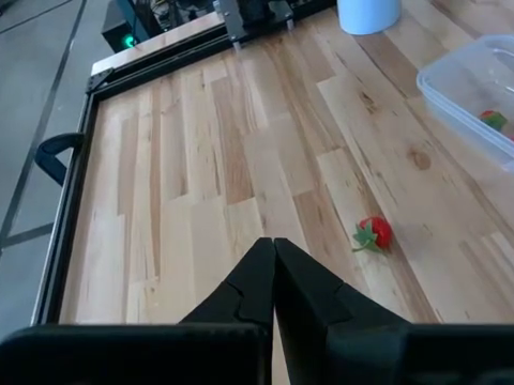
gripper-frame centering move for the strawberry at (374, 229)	Right by 11.7 centimetres and down by 9.4 centimetres.
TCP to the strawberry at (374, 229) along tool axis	21.9 centimetres.
